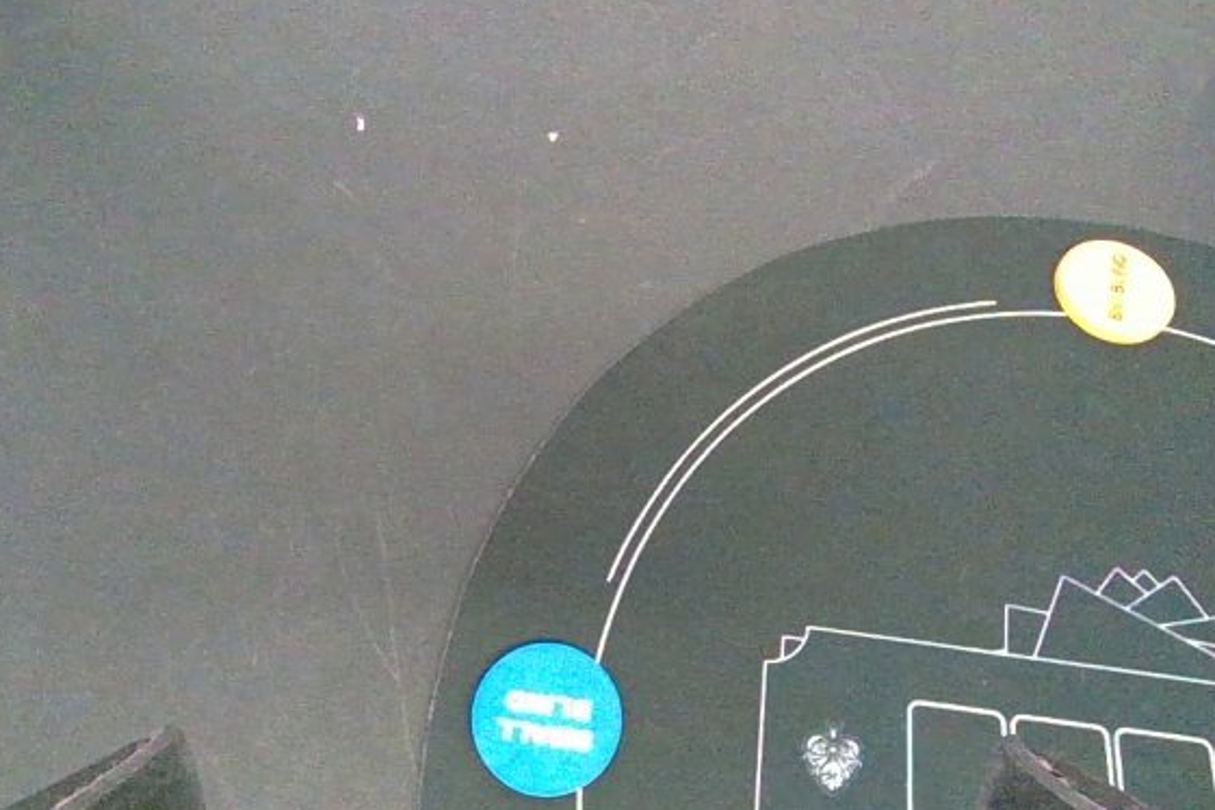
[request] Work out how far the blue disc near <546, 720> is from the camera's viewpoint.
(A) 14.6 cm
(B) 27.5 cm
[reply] (B)
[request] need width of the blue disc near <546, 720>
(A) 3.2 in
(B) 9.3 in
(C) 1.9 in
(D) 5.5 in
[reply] (C)
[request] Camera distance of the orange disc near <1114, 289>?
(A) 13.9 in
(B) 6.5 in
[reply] (A)
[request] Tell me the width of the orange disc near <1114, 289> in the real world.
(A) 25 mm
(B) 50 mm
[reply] (B)
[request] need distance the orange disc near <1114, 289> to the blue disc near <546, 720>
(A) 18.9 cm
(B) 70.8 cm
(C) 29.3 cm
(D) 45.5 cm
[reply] (C)
